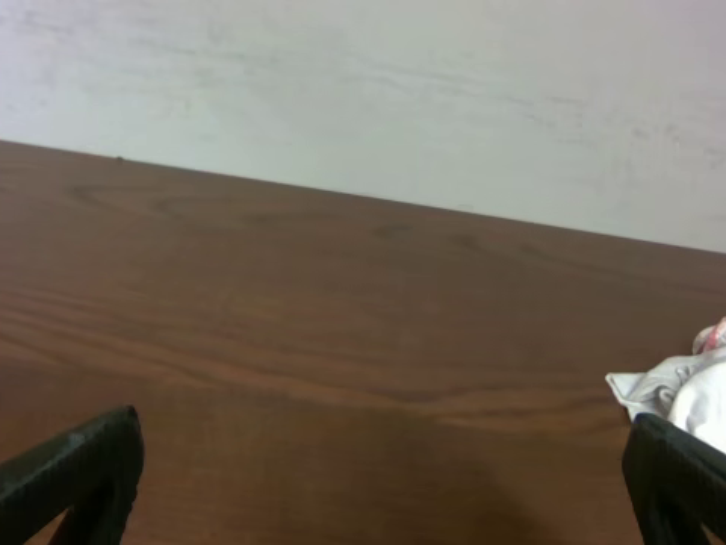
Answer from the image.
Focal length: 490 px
Which has the lower depth value, the point at [560, 235] or the point at [661, 64]?
the point at [661, 64]
Tell me the distance between the camera and the point at [165, 108].
56.8 cm
For this photo, is the point at [338, 300] or the point at [145, 46] closer to the camera?
the point at [338, 300]
Depth reading at the point at [442, 71]?
51.3 cm
Depth to the point at [83, 49], please.
54.4 cm
Could you tell me how far apart the point at [338, 300] and the point at [145, 46] really are?
36.2 cm
